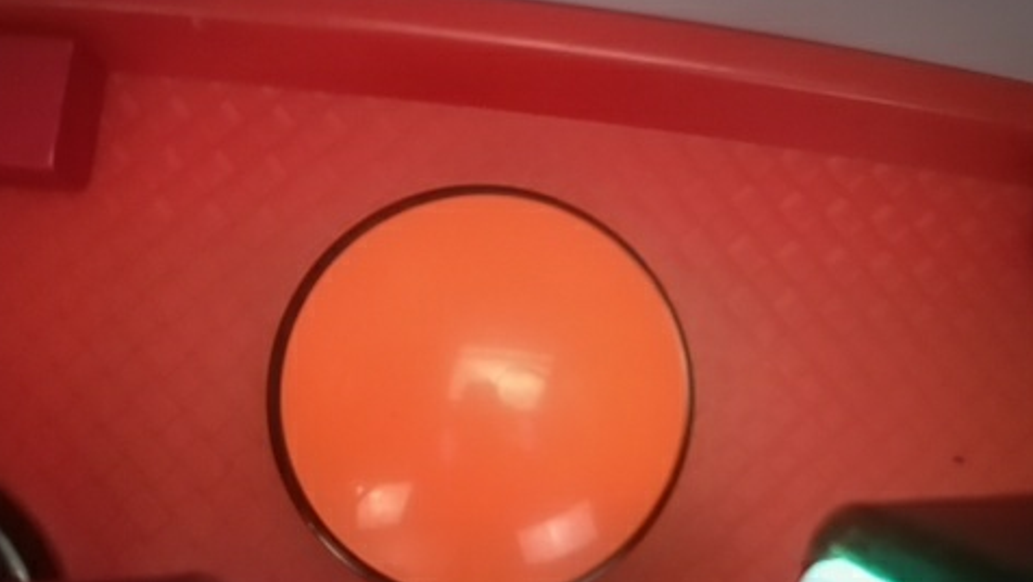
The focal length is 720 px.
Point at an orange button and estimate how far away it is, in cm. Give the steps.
Location: (480, 396)
Endpoints: (303, 292), (661, 500)
Span in pixels = √((661 − 303)² + (500 − 292)²) = 414 px
Real span ≈ 7.3 cm
Distance = focal length × real span / span in pixels = 720 × 7.3 / 414 = 12.7 cm
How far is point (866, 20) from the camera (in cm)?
14.5
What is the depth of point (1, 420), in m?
0.147
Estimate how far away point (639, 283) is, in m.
0.128
